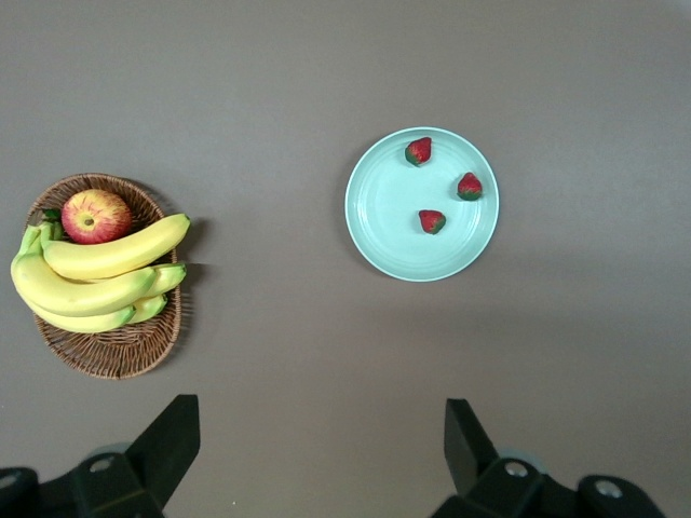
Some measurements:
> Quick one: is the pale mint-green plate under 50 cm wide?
yes
